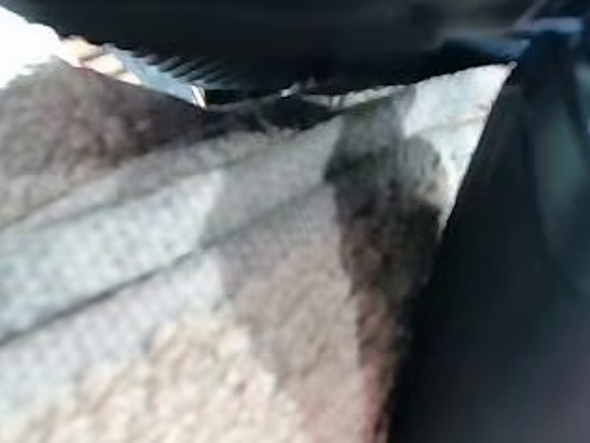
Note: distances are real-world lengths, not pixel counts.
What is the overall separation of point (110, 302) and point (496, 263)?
0.038 meters

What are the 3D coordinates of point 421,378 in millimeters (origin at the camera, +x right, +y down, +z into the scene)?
(15, 19, 66)

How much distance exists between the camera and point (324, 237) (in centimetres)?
6.5

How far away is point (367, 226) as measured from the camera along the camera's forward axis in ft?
0.220

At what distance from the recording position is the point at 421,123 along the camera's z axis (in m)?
0.069

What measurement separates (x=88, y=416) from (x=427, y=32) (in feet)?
0.164

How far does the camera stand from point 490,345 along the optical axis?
58 mm

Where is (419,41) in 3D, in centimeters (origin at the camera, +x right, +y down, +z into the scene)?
(1.4, -1.9, 6.0)

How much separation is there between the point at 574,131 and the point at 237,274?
3.7 cm

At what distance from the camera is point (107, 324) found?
0.185ft

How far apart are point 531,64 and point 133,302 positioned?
46 millimetres

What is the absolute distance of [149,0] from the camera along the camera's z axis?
0.058 metres

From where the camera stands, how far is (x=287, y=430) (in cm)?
6.6

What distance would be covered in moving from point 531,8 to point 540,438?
4.5 centimetres

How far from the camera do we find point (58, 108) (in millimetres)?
63

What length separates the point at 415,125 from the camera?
69mm

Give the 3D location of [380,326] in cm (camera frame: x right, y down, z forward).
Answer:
(1.1, 1.3, 6.8)
